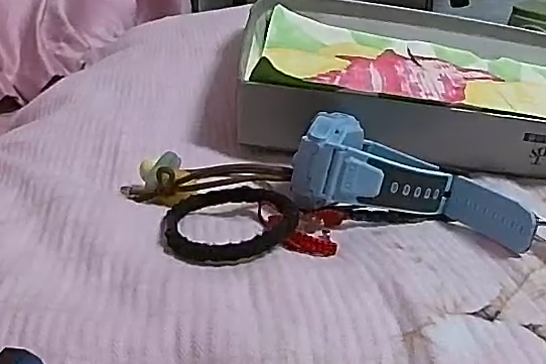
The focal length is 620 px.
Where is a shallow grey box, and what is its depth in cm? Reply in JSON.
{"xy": [271, 115], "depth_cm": 31.5}
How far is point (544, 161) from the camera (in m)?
0.326
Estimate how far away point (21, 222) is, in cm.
23.0
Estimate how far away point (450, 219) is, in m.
0.280
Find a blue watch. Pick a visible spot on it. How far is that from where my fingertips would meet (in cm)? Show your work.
Where the fingertips would meet: pixel (308, 339), depth ≈ 13.1 cm
Blue watch: pixel (338, 169), depth ≈ 25.7 cm
Ahead = object depth - fingertip depth = 25.7 - 13.1 = 12.6 cm
Right of the fingertips ≈ 1.2 cm
Down from the fingertips ≈ -3.8 cm
Straight-line distance = √(ahead² + right² + down²) = √(12.6² + 1.2² + (-3.8)²) = 13.2 cm
